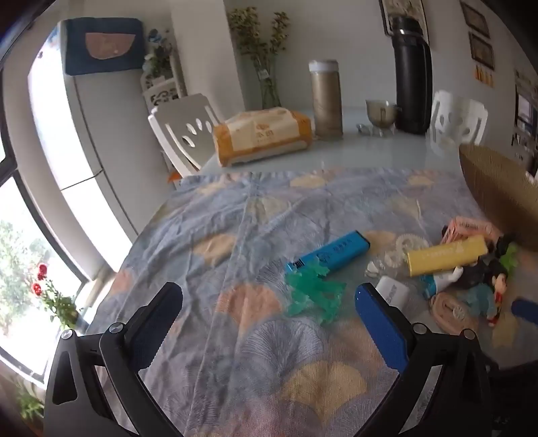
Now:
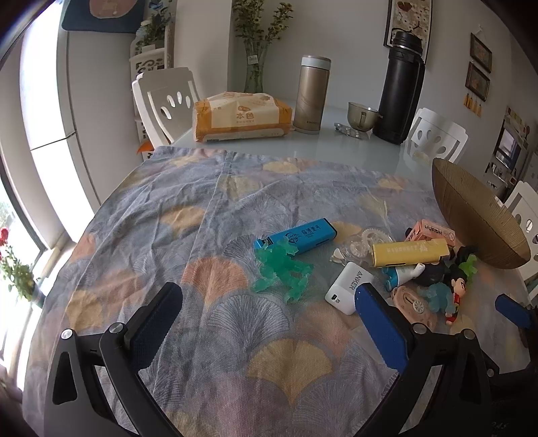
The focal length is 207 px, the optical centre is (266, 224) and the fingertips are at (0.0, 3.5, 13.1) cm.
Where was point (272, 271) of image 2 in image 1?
[304, 294]
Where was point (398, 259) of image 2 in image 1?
[434, 265]
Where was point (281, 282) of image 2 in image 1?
[314, 304]
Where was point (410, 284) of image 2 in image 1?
[449, 290]
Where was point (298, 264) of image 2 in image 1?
[329, 284]
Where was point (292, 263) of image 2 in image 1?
[323, 285]
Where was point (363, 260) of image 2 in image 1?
[398, 271]
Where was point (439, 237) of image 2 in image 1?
[475, 234]
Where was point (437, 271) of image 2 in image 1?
[476, 272]
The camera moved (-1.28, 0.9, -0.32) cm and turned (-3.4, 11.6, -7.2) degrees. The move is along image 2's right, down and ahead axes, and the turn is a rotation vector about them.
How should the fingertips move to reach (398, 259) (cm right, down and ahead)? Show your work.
Same point in image 1: (434, 265)
Lens distortion: too large to triangulate
Depth ≈ 15.1 cm
Right of the camera ≈ 11.4 cm
Down from the camera ≈ 3.0 cm
Offset = (right, down, depth) - fingertips = (11.4, 3.0, 15.1) - (0.0, 3.5, 13.1) = (11.4, -0.5, 2.0) cm
Would the fingertips close on that exact spot? no
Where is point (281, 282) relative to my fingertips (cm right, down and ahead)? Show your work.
Same point in image 1: (314, 304)
Lens distortion: too large to triangulate
Depth ≈ 15.4 cm
Right of the camera = (x - centre x) × depth / focal length = (281 - 266) × 15.4 / 207 = 1.1 cm
Down from the camera = (y - centre y) × depth / focal length = (282 - 224) × 15.4 / 207 = 4.3 cm
Offset = (right, down, depth) - fingertips = (1.1, 4.3, 15.4) - (0.0, 3.5, 13.1) = (1.1, 0.8, 2.3) cm
Would the fingertips close on that exact spot? no
